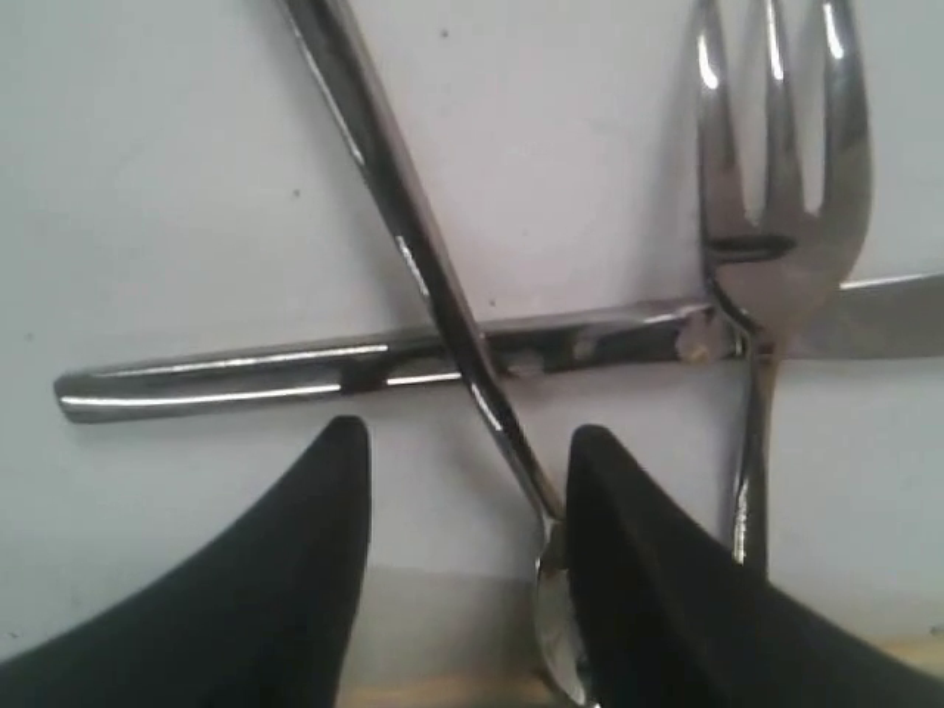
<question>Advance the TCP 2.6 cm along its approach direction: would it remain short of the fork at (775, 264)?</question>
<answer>Nope</answer>
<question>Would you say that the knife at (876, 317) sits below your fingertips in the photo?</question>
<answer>Nope.</answer>
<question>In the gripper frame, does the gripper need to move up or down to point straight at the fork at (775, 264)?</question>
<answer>In the end effector's frame, the vertical direction toward the fork at (775, 264) is up.</answer>
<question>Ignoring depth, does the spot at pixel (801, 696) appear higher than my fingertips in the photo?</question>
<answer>Nope.</answer>
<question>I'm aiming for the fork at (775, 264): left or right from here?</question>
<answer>I'm going with right.</answer>
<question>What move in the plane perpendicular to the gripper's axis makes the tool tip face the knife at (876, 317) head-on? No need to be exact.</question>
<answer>Move the gripper 7 cm to the right and 3 cm up.</answer>
